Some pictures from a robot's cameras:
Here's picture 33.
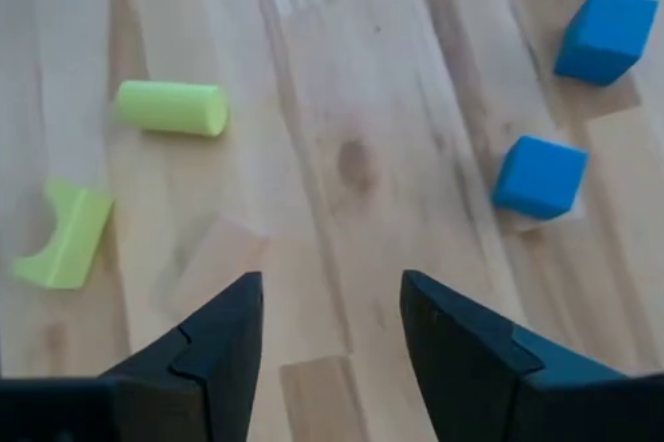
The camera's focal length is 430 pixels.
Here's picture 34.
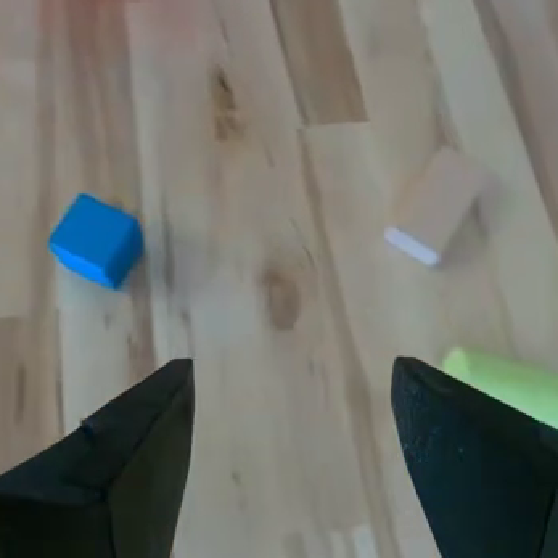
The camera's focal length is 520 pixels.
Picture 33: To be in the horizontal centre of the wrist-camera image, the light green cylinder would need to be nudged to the right.
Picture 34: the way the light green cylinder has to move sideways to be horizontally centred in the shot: left.
